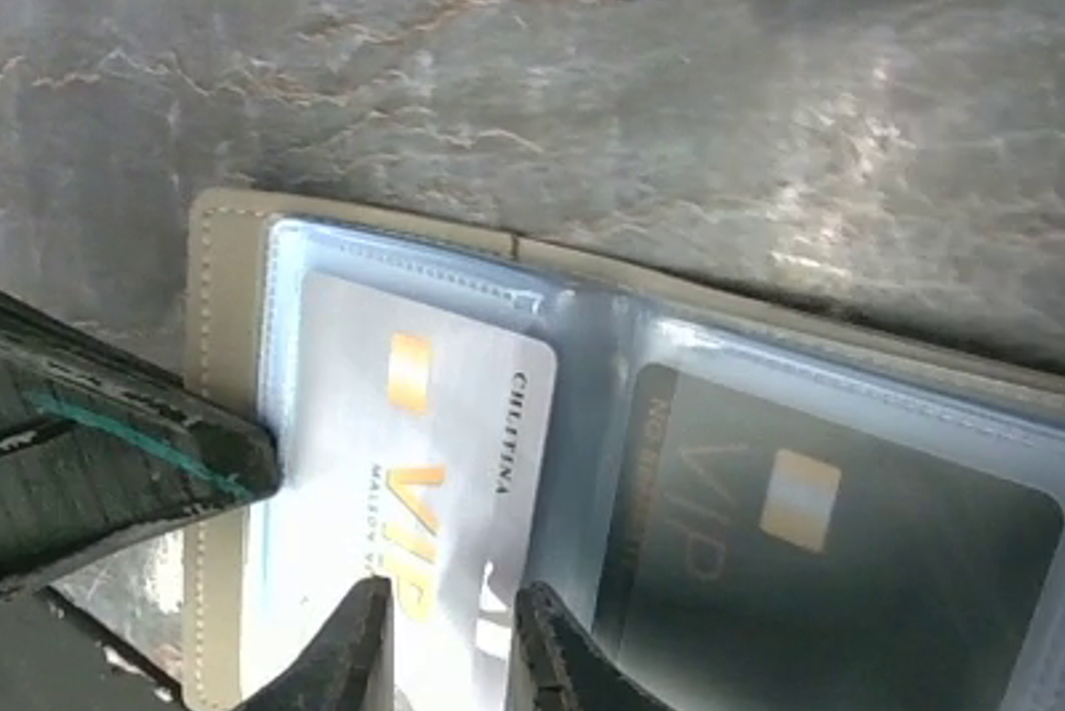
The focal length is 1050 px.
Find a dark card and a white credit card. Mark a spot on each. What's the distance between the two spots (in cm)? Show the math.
Dark card: pixel (821, 587), depth ≈ 12.8 cm
White credit card: pixel (411, 454), depth ≈ 16.3 cm
Difference across the image ≈ 5.5 cm
Depth difference = 16.3 − 12.8 = 3.5 cm
Distance = √(difference across the image² + depth difference²) = √(5.5² + 3.5²) = 6.5 cm
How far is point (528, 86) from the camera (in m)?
0.151
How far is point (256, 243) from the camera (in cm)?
17.6
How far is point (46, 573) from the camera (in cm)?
17.4
